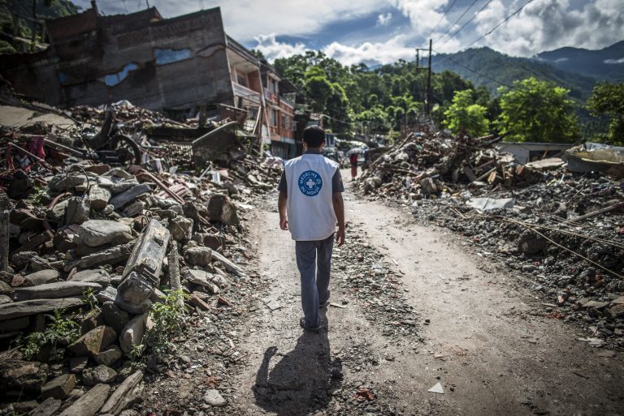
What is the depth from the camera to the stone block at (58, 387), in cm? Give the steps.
Edges: (41, 396), (76, 379)
Real span parallel to the image plane ≈ 30.8 cm
Span in the image = sqrt((76 - 41)^2 + (396 - 379)^2) = 39 px
Focal length ≈ 300 px
Depth = focal length * real span / span in the image = 300 * 30.8 / 39 = 236.9 cm
